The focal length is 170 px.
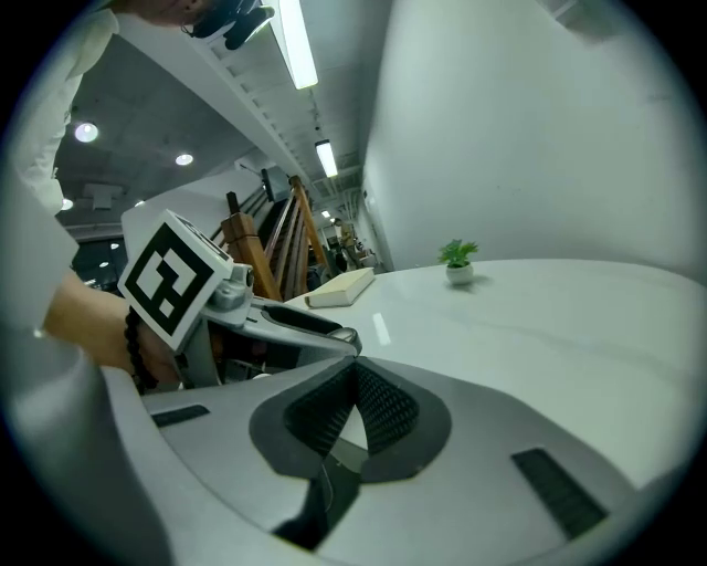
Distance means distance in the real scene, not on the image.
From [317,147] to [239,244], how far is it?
1.86 meters

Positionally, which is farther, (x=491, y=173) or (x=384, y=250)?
(x=384, y=250)

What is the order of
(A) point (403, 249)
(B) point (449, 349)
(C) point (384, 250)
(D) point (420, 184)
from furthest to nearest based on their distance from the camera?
(C) point (384, 250) → (A) point (403, 249) → (D) point (420, 184) → (B) point (449, 349)

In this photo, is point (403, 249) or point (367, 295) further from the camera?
point (403, 249)

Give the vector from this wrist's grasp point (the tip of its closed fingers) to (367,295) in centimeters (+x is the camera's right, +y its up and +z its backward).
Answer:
(3.8, 0.1, -38.2)

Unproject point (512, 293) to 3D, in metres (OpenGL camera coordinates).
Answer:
(0.291, -0.029, -0.245)

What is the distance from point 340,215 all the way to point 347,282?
4.90m

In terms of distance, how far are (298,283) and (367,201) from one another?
2.71 metres

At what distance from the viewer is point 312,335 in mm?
125

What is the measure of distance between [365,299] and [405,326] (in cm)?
20.5

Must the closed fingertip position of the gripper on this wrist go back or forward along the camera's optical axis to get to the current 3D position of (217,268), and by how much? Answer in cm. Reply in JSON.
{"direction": "back", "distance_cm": 2.4}

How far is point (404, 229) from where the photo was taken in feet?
6.20

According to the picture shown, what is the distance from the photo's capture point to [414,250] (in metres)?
1.77

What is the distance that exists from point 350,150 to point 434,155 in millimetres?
2723

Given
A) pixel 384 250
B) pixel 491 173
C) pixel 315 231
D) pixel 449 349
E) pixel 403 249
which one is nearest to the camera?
pixel 449 349

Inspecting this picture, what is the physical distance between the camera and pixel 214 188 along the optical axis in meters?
2.44

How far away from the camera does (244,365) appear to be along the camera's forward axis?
103mm

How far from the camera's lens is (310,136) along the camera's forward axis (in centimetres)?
200.3

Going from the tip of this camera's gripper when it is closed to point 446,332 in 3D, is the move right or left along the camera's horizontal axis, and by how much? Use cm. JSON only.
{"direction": "right", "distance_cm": 14.2}

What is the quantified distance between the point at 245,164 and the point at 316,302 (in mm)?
7591

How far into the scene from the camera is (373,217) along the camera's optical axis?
3.47 m

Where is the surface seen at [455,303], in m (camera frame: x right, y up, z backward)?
(0.190, -0.049, -0.291)

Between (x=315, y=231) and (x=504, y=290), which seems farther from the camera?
(x=315, y=231)

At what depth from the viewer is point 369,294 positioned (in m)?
0.49

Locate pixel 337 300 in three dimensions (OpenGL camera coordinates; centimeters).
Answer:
(-5.4, -6.2, -46.2)

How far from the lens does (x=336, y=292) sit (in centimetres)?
45.7

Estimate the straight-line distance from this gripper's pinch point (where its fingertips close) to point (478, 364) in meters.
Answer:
0.16
